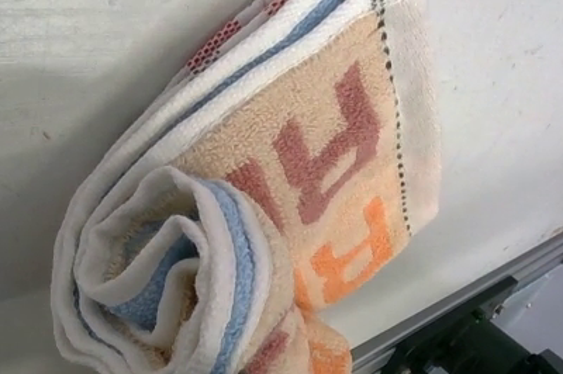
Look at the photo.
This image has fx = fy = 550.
1. Which way, and how far, should the hand shift sideways to be centered on the towel near (279, 173) in m?
Right 0.028 meters.
2. Is the towel near (279, 173) still farther away than 0.08 meters along the line the tool tip is pointing?
No.
